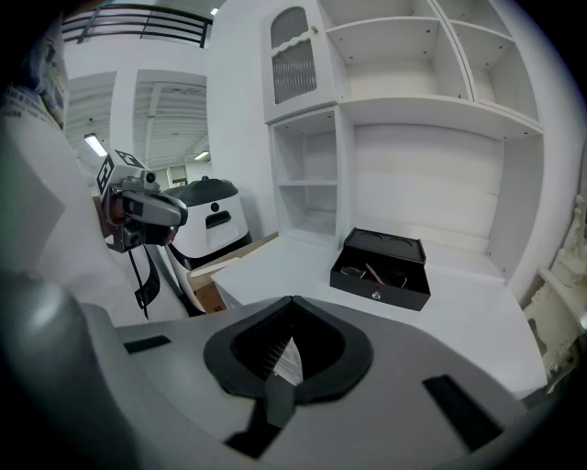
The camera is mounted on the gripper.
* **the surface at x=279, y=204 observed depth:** 60.0 cm
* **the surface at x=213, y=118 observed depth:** 103.8 cm
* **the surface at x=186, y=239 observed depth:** 63.7 cm
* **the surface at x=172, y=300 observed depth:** 63.3 cm
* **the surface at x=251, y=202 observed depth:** 111.0 cm
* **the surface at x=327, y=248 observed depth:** 53.9 cm
